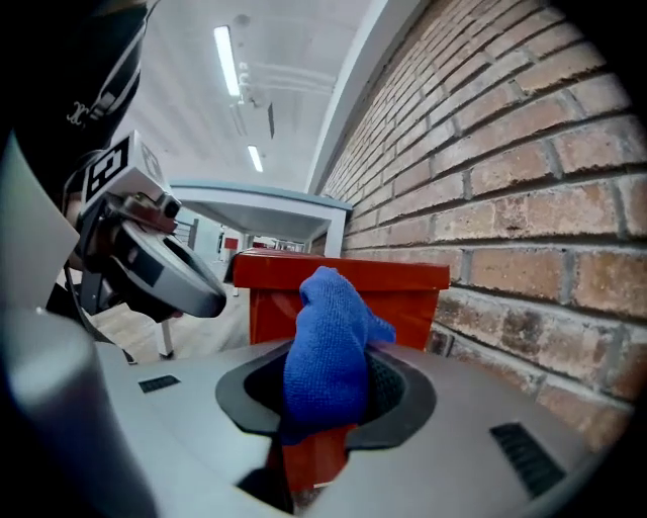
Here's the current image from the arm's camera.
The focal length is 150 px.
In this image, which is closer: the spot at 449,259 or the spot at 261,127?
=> spot at 449,259
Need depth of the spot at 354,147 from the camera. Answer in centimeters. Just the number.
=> 67.4
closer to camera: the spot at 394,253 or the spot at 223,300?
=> spot at 223,300
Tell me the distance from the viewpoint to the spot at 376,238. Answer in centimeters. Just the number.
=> 37.4
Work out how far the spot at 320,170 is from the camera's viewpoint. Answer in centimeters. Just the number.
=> 137.3
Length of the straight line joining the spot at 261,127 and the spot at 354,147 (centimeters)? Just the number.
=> 269.3
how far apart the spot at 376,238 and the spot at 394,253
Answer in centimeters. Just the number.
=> 8.8
